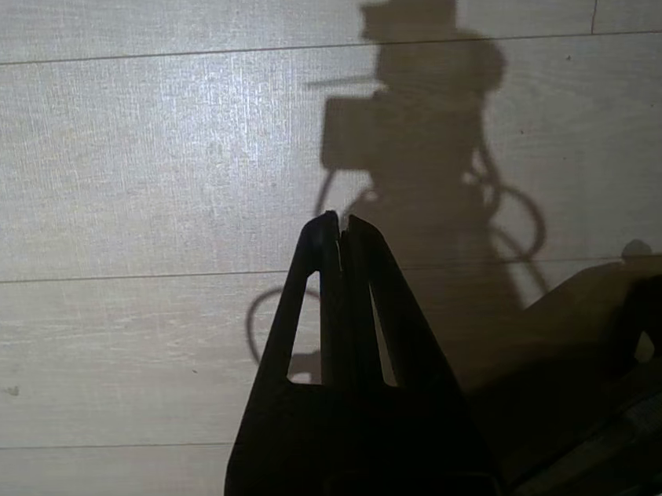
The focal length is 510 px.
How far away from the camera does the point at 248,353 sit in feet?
1.653

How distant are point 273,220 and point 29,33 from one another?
0.833 ft

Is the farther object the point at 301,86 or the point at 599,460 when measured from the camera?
the point at 301,86

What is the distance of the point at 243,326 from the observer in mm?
494

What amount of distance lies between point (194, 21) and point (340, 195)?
0.188 meters

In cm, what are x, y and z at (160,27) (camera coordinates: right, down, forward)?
(-13.8, -18.0, 40.6)

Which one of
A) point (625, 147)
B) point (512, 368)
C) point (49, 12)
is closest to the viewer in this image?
point (49, 12)

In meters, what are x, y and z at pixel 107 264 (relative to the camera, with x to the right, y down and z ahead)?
(-0.211, 0.015, 0.468)

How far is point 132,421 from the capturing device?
1.727 feet

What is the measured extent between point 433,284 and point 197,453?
0.311 meters

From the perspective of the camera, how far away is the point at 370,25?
1.363ft

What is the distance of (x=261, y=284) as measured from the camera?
0.482m

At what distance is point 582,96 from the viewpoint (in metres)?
0.443

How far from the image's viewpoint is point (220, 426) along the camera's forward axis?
1.748 ft

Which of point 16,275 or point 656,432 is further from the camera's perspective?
point 16,275

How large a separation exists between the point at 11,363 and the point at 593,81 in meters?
0.606

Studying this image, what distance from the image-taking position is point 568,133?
1.486 feet

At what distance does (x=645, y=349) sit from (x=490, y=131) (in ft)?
0.806

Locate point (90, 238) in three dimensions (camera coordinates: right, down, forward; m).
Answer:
(-0.223, -0.009, 0.459)

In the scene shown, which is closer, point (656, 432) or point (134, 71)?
point (656, 432)

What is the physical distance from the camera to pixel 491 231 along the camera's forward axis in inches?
18.84

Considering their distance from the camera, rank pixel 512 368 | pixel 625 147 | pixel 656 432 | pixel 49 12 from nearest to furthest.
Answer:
pixel 656 432, pixel 49 12, pixel 625 147, pixel 512 368

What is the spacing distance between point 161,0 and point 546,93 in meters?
0.325
